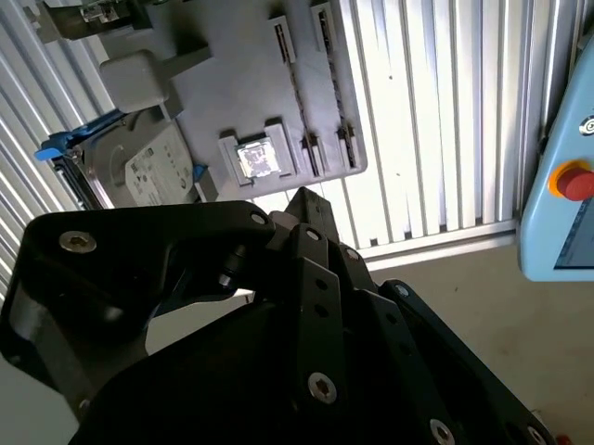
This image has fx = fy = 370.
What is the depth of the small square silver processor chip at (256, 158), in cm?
36.0
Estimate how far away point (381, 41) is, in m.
0.318
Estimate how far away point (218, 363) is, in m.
0.069
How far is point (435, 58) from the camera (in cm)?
32.4
